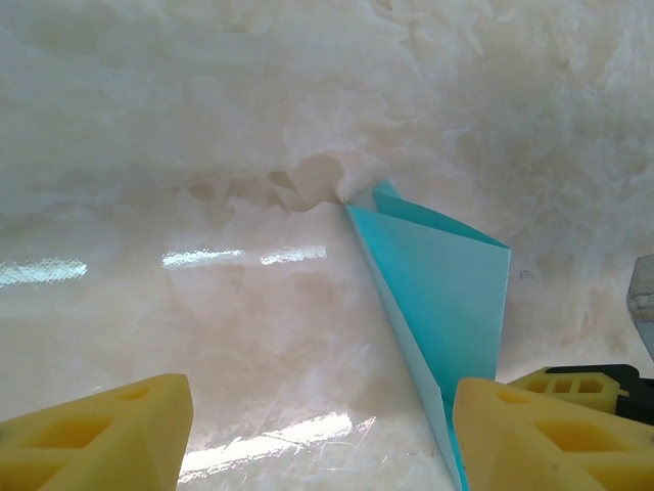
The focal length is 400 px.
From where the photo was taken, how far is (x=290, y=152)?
190 mm

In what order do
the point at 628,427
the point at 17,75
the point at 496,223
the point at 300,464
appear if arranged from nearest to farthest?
1. the point at 628,427
2. the point at 17,75
3. the point at 300,464
4. the point at 496,223

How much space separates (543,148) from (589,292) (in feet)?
0.37

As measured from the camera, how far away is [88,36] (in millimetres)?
153

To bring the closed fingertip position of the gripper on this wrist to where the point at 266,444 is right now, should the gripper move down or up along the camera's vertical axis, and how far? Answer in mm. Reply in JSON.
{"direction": "down", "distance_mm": 56}

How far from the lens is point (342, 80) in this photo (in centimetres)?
20.3

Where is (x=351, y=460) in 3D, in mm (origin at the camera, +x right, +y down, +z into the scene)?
(16, 109, 206)

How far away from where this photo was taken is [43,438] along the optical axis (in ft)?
0.22

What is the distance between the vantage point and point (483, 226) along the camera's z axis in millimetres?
247

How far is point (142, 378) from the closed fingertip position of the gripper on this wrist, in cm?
10.2

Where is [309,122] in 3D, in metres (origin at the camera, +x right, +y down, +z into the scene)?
(-0.005, -0.061, 0.195)

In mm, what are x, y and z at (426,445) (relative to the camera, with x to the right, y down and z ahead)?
(60, 112, 227)

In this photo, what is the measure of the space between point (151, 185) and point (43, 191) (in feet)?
0.12

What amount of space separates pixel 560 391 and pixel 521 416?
11.9cm

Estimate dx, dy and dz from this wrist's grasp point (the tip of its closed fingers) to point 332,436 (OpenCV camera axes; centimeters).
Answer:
(0.5, 6.0, 10.7)

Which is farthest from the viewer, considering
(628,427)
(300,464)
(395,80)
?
(395,80)

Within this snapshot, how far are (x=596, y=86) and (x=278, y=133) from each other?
0.26 m

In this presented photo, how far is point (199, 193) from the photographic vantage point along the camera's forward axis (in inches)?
6.77

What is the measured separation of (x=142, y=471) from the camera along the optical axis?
0.232 feet

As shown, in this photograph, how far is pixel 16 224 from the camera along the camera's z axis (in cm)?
14.4

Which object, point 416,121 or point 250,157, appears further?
point 416,121

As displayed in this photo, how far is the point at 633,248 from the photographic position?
320mm

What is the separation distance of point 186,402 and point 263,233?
0.10 metres

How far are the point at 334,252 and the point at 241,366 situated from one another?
70 mm

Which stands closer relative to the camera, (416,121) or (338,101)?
(338,101)

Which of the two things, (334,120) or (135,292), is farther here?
(334,120)

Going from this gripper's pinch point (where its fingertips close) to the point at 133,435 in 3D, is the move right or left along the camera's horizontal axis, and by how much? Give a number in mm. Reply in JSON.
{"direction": "left", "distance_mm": 33}
